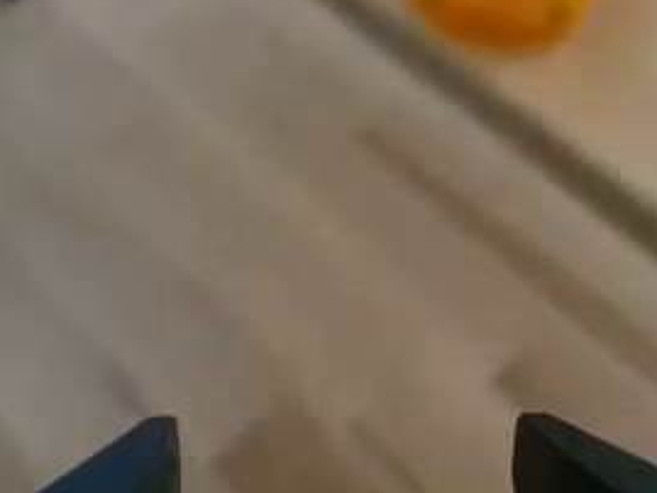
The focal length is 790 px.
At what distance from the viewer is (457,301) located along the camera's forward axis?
0.296 meters

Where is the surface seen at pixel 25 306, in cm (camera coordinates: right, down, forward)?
(-11.2, 2.2, 28.6)

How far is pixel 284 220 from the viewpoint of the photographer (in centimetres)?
31.0

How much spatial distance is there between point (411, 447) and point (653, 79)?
0.151 metres

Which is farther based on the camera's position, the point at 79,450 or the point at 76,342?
the point at 76,342

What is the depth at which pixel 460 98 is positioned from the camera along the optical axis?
0.165 metres

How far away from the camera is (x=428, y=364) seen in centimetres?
28.2

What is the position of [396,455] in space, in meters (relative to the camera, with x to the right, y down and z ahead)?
(0.023, 0.071, 0.265)

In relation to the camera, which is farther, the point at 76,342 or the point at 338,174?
the point at 338,174

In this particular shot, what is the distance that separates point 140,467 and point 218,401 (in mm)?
190

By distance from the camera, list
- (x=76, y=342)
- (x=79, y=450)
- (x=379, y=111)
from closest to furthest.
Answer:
(x=79, y=450)
(x=76, y=342)
(x=379, y=111)

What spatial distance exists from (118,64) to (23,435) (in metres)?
0.167

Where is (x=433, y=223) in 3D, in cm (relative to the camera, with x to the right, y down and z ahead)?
(4.0, -0.8, 31.3)

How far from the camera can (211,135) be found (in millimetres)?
329

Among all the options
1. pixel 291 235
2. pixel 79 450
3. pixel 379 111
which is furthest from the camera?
pixel 379 111

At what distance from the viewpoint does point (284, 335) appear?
28.5cm

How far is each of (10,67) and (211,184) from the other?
4.31 inches

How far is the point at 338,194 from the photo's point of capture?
31.7cm

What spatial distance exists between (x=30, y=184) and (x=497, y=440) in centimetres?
20.3

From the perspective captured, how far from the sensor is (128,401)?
0.269 m

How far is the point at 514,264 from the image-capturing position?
305 millimetres

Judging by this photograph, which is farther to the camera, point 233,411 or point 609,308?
point 609,308

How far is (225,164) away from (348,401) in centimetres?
11.1
